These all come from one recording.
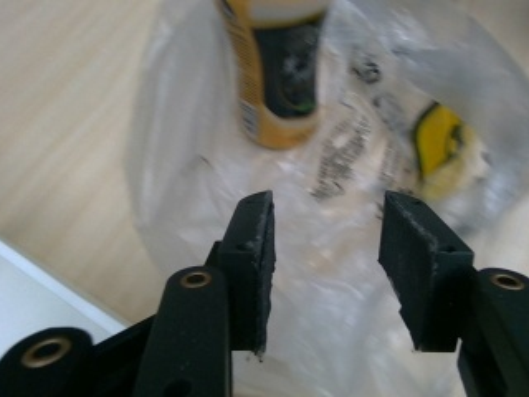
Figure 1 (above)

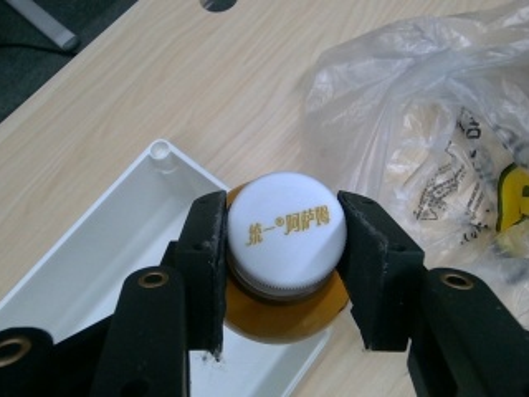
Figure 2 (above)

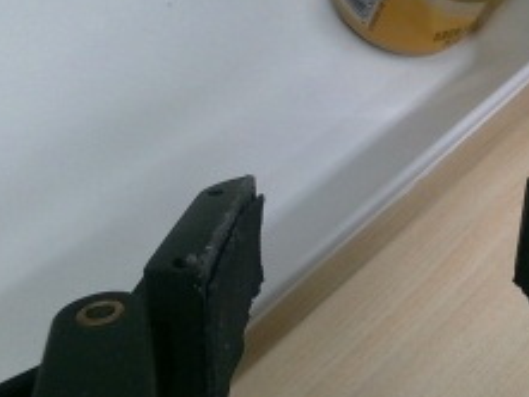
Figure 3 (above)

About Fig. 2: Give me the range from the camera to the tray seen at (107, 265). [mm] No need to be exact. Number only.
341
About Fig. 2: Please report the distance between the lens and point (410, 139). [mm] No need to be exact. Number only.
375
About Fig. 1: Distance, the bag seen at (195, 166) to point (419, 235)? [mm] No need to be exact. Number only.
209
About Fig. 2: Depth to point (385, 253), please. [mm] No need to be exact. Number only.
75
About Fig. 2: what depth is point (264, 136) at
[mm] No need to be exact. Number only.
388
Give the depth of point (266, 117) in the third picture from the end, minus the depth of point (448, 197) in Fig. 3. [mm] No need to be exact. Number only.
53
